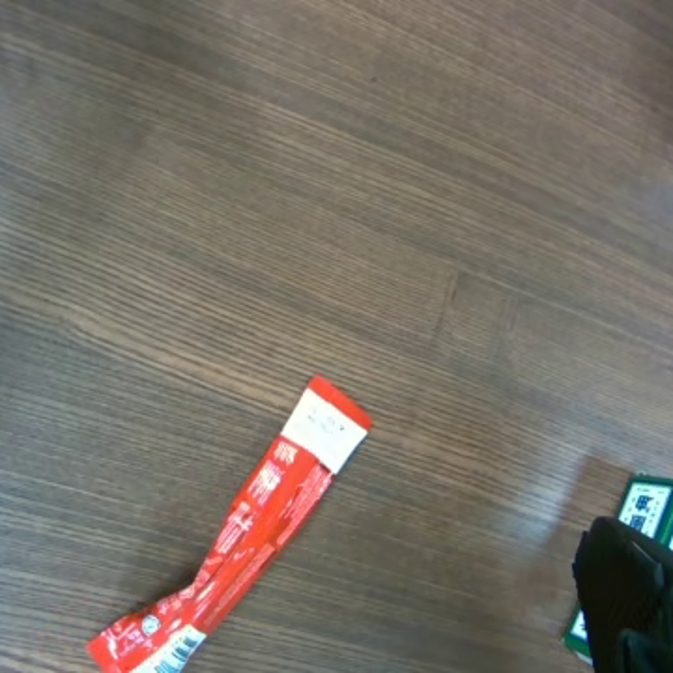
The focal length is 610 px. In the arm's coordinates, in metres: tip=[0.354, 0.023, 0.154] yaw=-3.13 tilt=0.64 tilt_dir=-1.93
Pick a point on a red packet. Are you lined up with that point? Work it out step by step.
Red packet: at (152, 638)
Where the gripper would land, going straight down: (172, 470)
Offset right in the picture ≈ -0.006 m
Offset up in the picture ≈ -0.066 m
Picture right, in the arm's axes = (cos(yaw), sin(yaw)) = (cos(-3.13), sin(-3.13)) = (-1.000, -0.012)
Picture up, in the arm's axes = (-sin(yaw), cos(yaw)) = (0.012, -1.000)
Move = offset right * picture right + offset up * picture up = -0.006 * (-1.000, -0.012) + (-0.066) * (0.012, -1.000) = (0.005, 0.066) m
Goal = tip + move = (0.354, 0.023) + (0.005, 0.066) = (0.359, 0.089) m
Length of the move = sqrt(0.005^2 + 0.066^2) = 0.066 m
Lined up (within 0.02 m)? 0.066 >= 0.02, so no
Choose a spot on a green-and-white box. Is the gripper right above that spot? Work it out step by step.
Green-and-white box: at (666, 505)
Where the gripper would land, going straight down: (172, 470)
Offset right in the picture ≈ 0.232 m
Offset up in the picture ≈ -0.018 m
Picture right, in the arm's axes = (cos(yaw), sin(yaw)) = (cos(-3.13), sin(-3.13)) = (-1.000, -0.012)
Picture up, in the arm's axes = (-sin(yaw), cos(yaw)) = (0.012, -1.000)
Move = offset right * picture right + offset up * picture up = 0.232 * (-1.000, -0.012) + (-0.018) * (0.012, -1.000) = (-0.232, 0.015) m
Goal = tip + move = (0.354, 0.023) + (-0.232, 0.015) = (0.122, 0.038) m
Length of the move = sqrt((-0.232)^2 + 0.015^2) = 0.232 m
Lined up (within 0.02 m)? 0.232 >= 0.02, so no
